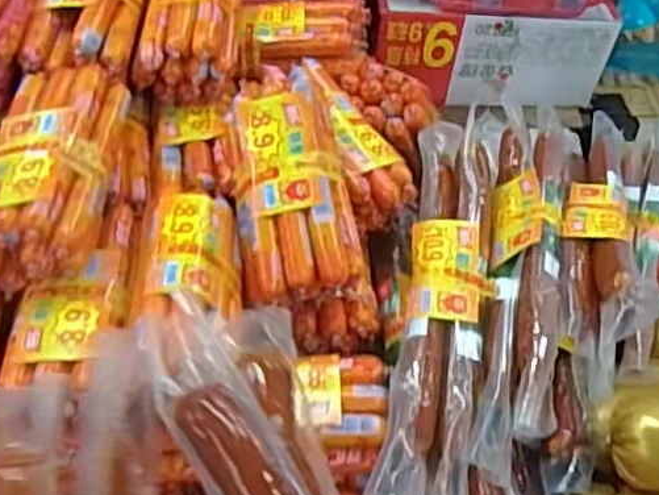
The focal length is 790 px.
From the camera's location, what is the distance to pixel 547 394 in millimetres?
518

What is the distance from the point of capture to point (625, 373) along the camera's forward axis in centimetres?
56.7

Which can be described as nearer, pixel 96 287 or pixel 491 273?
pixel 96 287

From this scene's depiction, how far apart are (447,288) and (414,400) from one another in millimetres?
89

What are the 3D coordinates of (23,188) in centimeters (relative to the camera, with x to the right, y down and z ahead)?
(-18.6, -3.6, 48.9)

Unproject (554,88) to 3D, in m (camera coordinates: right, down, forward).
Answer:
(0.248, -0.175, 0.851)

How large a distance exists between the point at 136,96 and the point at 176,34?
0.201 ft

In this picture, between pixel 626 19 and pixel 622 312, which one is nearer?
pixel 622 312

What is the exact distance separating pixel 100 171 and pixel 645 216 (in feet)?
1.477

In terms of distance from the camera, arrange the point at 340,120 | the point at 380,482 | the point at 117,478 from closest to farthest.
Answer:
the point at 117,478 < the point at 380,482 < the point at 340,120

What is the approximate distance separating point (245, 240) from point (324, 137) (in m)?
0.094

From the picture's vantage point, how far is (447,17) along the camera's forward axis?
771 mm

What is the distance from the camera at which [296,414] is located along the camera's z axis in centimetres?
38.3

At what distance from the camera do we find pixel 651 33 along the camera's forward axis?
2.842ft

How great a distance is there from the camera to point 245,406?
34.7cm

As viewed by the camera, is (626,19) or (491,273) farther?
(626,19)

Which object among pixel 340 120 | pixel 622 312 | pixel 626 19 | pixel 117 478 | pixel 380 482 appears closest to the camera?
pixel 117 478

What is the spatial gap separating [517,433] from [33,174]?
1.137ft

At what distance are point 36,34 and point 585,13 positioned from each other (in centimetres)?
52.4

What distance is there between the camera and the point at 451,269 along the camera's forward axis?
1.887ft

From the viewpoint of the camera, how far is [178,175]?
0.604m

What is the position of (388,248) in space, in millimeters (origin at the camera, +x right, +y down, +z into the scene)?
(48, 0, 636)

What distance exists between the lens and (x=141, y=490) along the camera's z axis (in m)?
0.377
